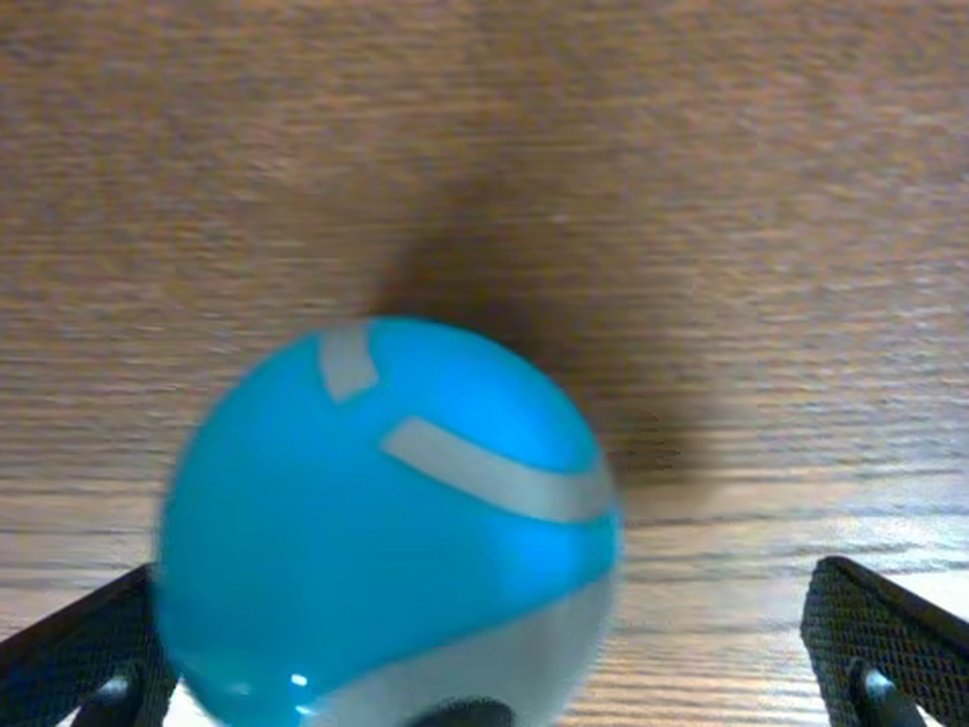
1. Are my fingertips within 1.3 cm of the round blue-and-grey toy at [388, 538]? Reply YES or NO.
NO
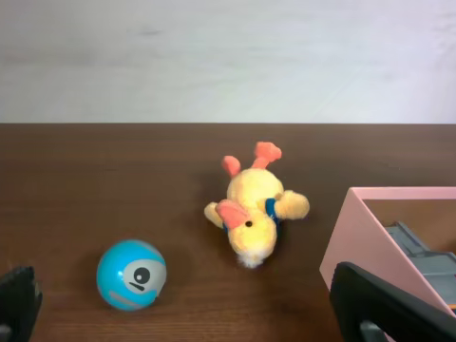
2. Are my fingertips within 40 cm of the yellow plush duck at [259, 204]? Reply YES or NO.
YES
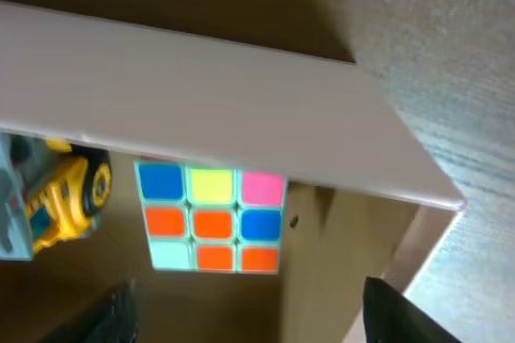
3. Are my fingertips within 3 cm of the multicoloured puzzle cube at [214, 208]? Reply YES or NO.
NO
